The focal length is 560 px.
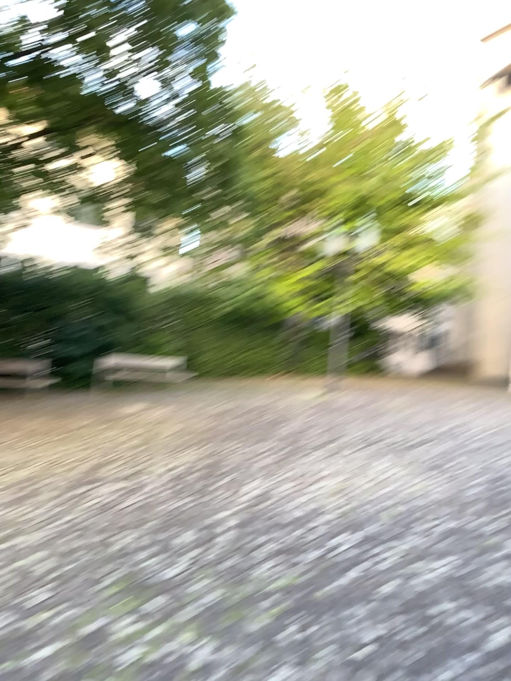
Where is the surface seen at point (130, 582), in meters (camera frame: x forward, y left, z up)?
(2.97, 0.65, -1.31)

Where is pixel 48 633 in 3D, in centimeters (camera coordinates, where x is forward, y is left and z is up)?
(247, 90, -131)

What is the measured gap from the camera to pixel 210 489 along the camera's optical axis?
4.72 metres

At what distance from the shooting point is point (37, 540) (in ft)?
11.7

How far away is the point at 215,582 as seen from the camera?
297cm

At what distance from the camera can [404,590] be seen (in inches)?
114

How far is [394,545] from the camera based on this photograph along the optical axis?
3.54 metres

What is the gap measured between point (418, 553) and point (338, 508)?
0.93 m

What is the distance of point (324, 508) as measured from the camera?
14.0ft

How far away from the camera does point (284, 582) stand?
2980 millimetres

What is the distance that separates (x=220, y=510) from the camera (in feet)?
13.7

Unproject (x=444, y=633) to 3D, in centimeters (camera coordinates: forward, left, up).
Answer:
(250, -84, -133)

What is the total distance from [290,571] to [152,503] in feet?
5.15

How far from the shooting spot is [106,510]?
413cm
